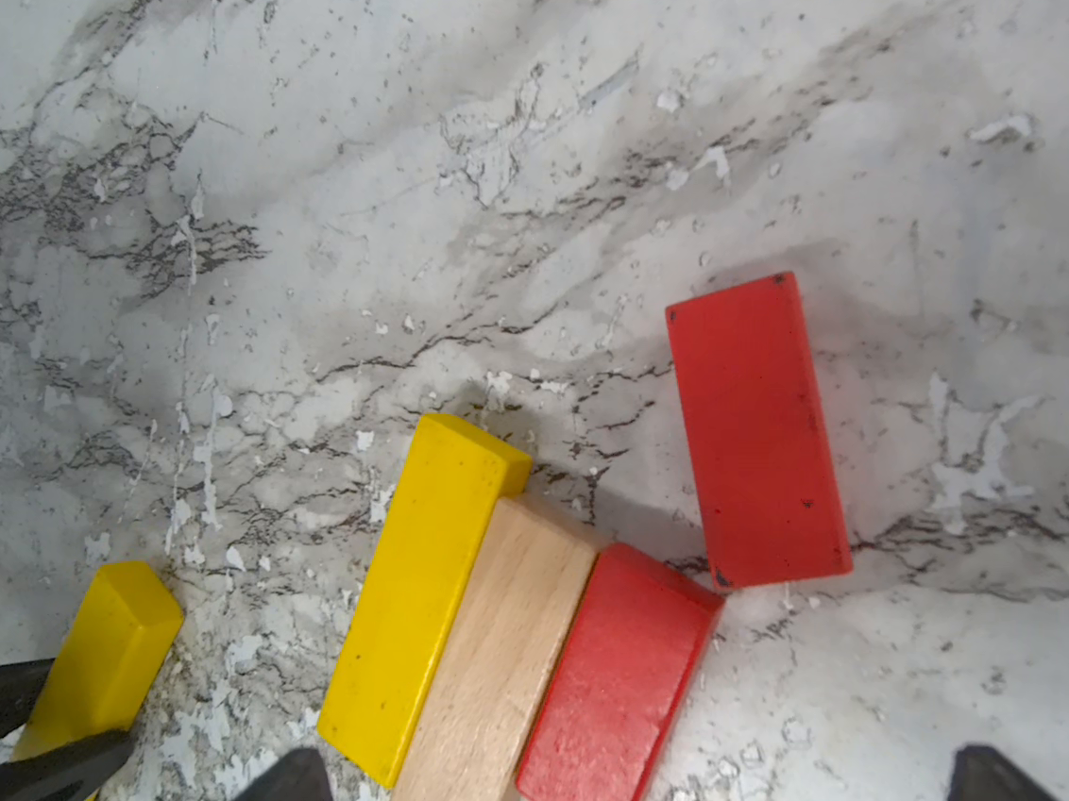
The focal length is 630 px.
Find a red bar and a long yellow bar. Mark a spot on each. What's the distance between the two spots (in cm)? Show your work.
Red bar: pixel (619, 701), depth: about 14.9 cm
Long yellow bar: pixel (417, 592), depth: about 16.8 cm
Difference in the image plane: about 5.7 cm
Depth difference = 16.8 - 14.9 = 1.9 cm
Total distance = sqrt(difference in the image plane^2 + depth difference^2) = sqrt(5.7^2 + 1.9^2) = 6.0 cm
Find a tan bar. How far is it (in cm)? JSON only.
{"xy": [495, 681], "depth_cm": 16.0}
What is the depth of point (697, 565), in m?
0.157
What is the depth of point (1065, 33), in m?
0.130
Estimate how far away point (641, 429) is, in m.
0.163
